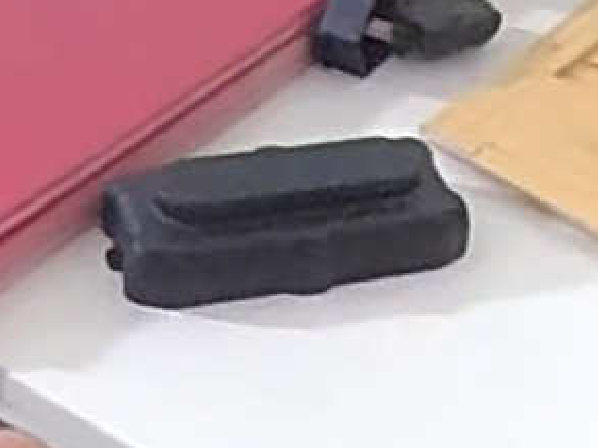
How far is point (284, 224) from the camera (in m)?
0.409
